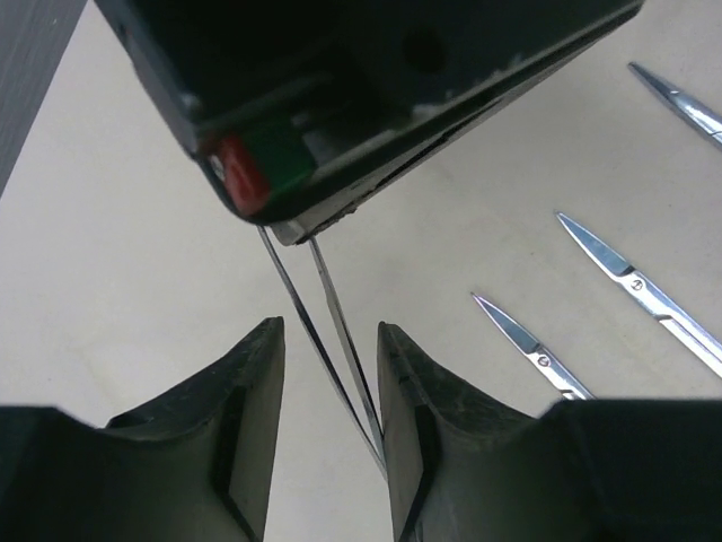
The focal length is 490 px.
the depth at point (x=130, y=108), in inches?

About 13.0 inches

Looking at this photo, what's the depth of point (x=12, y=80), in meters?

About 0.378 meters

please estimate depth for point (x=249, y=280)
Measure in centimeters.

About 30.7 centimeters

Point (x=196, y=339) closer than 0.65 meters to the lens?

Yes

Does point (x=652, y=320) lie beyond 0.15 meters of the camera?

Yes

